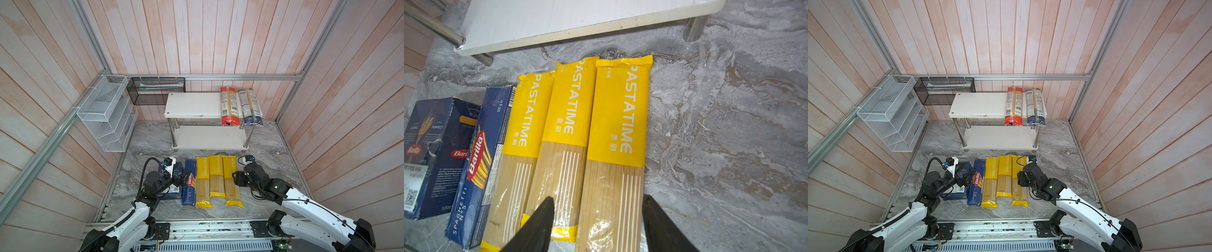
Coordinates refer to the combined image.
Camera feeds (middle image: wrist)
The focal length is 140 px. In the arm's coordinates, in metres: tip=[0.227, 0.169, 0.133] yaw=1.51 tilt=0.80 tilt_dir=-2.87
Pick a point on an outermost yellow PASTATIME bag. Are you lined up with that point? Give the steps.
Outermost yellow PASTATIME bag: at (617, 122)
Going straight down, the gripper lands at: (623, 187)
Offset right in the picture: about -0.005 m
Offset up in the picture: about 0.083 m
Picture right, in the arm's axes = (cos(yaw), sin(yaw)) = (cos(1.51), sin(1.51)) = (0.061, 0.998)
Picture up, in the arm's axes = (-sin(yaw), cos(yaw)) = (-0.998, 0.061)
Move = offset right * picture right + offset up * picture up = -0.005 * (0.061, 0.998) + 0.083 * (-0.998, 0.061) = (-0.083, 0.000) m
New position = tip + move = (0.227, 0.169) + (-0.083, 0.000) = (0.144, 0.169) m
Distance to move = sqrt((-0.083)^2 + 0.000^2) = 0.083 m
Lined up (within 0.02 m)? 0.083 >= 0.02, so no
